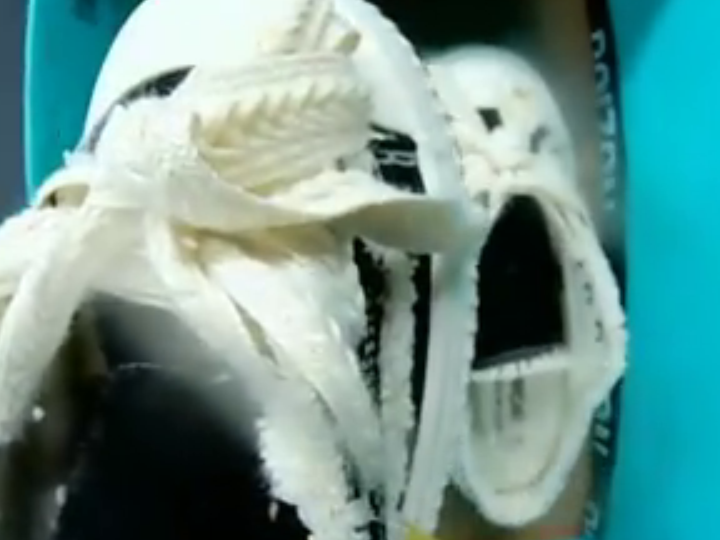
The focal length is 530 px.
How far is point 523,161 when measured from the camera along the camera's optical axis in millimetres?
227

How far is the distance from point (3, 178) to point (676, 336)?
0.425 meters

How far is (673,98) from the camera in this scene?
0.751 ft

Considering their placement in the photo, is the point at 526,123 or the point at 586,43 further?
the point at 586,43

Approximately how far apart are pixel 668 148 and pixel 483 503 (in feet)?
0.721

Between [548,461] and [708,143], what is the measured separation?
0.193 meters

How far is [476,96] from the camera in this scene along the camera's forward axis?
0.806 feet

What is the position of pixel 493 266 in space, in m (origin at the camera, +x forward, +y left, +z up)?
(0.245, -0.063, 0.003)

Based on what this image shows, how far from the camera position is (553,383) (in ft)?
0.875

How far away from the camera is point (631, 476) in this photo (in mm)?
279

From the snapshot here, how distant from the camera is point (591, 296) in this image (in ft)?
0.726

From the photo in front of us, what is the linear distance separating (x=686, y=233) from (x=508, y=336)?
0.108m

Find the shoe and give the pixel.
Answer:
[208,246]

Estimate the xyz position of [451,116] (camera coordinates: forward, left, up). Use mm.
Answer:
(245, -43, 75)

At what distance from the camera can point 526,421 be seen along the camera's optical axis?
288 millimetres

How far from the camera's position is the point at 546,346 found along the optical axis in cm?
24.5

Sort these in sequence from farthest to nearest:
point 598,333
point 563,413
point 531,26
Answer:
point 531,26
point 563,413
point 598,333

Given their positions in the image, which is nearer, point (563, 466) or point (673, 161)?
point (673, 161)
